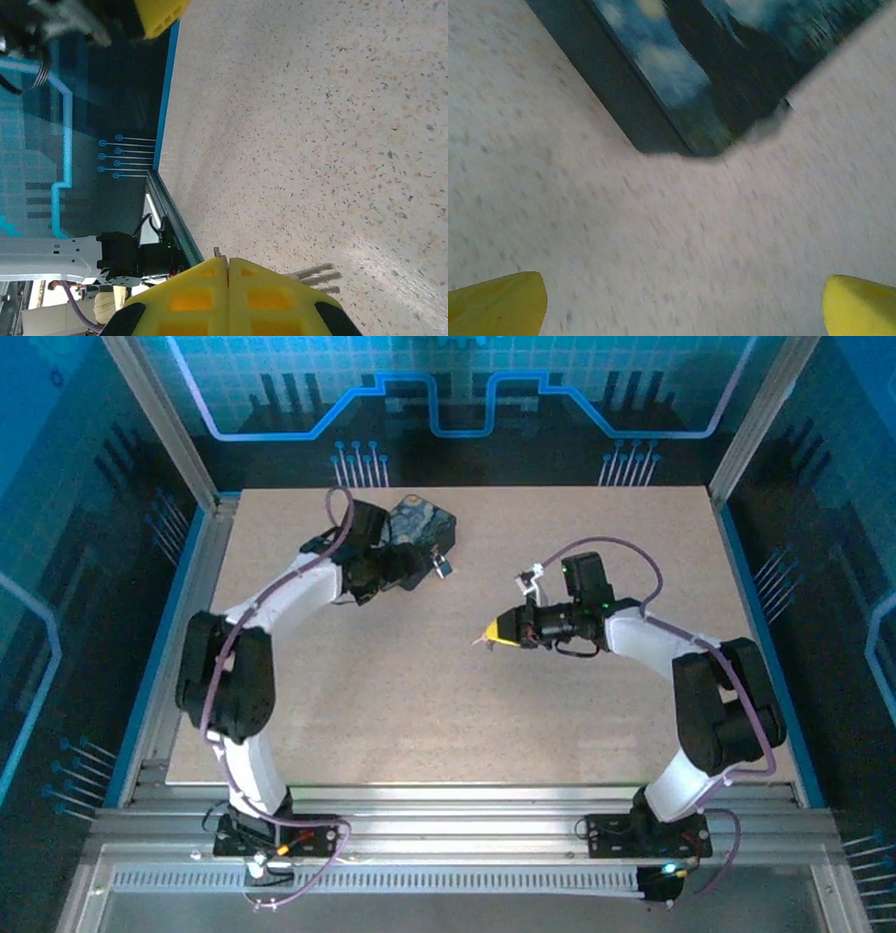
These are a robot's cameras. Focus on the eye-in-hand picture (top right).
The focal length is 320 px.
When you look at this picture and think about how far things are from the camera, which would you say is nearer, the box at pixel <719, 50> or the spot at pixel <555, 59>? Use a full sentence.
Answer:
Of the box at pixel <719, 50> and the spot at pixel <555, 59>, the camera is closer to the box at pixel <719, 50>.
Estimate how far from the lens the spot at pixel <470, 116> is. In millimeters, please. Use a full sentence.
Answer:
In camera coordinates, the spot at pixel <470, 116> has a depth of 164 millimeters.
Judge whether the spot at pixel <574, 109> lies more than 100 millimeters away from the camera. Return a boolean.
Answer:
True
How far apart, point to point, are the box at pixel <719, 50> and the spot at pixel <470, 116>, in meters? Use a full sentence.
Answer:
The direct distance between the box at pixel <719, 50> and the spot at pixel <470, 116> works out to 0.128 meters.
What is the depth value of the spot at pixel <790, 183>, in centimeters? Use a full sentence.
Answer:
The range from the camera to the spot at pixel <790, 183> is 24.9 centimeters.
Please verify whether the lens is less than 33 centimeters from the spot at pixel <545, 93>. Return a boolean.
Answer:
True
